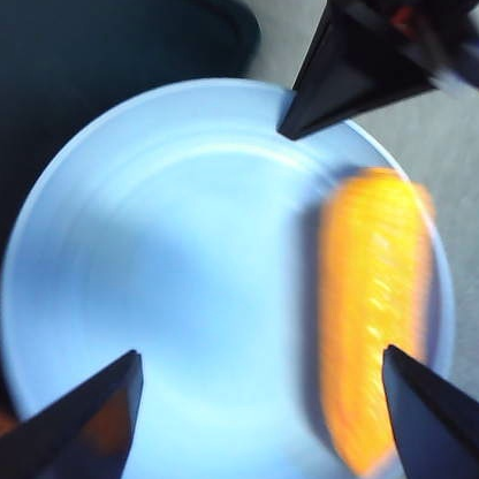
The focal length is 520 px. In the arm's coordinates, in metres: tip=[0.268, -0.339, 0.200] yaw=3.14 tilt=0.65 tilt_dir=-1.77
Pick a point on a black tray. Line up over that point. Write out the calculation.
Black tray: at (27, 98)
Spot straight below the gripper: (228, 374)
Error right in the image ~ -0.112 m
Error up in the image ~ 0.153 m
Image right, in the arm's axes = (cos(yaw), sin(yaw)) = (cos(3.14), sin(3.14)) = (-1.000, 0.002)
Image up, in the arm's axes = (-sin(yaw), cos(yaw)) = (-0.002, -1.000)
Move = error right * image right + error up * image up = -0.112 * (-1.000, 0.002) + 0.153 * (-0.002, -1.000) = (0.112, -0.153) m
Goal = tip + move = (0.268, -0.339) + (0.112, -0.153) = (0.380, -0.492) m
Length of the move = sqrt(0.112**2 + (-0.153)**2) = 0.190 m
Lined up already (within 0.02 m)? 0.190 >= 0.02, so no
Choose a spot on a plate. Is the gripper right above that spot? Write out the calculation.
Plate: at (176, 272)
Spot straight below the gripper: (228, 374)
Error right in the image ~ -0.024 m
Error up in the image ~ 0.045 m
Image right, in the arm's axes = (cos(yaw), sin(yaw)) = (cos(3.14), sin(3.14)) = (-1.000, 0.002)
Image up, in the arm's axes = (-sin(yaw), cos(yaw)) = (-0.002, -1.000)
Move = error right * image right + error up * image up = -0.024 * (-1.000, 0.002) + 0.045 * (-0.002, -1.000) = (0.024, -0.045) m
Goal = tip + move = (0.268, -0.339) + (0.024, -0.045) = (0.292, -0.384) m
Length of the move = sqrt(0.024**2 + (-0.045)**2) = 0.051 m
Lined up (within 0.02 m)? 0.051 >= 0.02, so no
